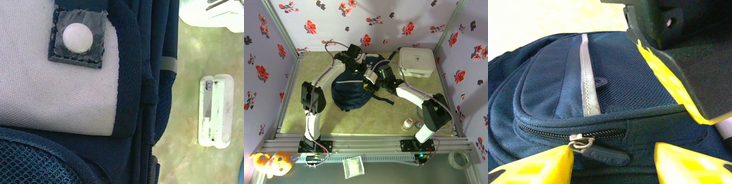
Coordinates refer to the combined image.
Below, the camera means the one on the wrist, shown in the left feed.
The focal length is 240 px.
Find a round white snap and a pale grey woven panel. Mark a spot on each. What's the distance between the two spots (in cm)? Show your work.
Round white snap: pixel (78, 37), depth ≈ 9.3 cm
Pale grey woven panel: pixel (23, 90), depth ≈ 9.1 cm
Difference across the image ≈ 3.0 cm
Depth difference = 9.3 - 9.1 = 0.2 cm
Distance = sqrt(difference across the image^2 + depth difference^2) = sqrt(3.0^2 + 0.2^2) = 3.0 cm
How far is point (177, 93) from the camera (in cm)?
34.2
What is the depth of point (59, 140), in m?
0.101
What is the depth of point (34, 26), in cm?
9.2
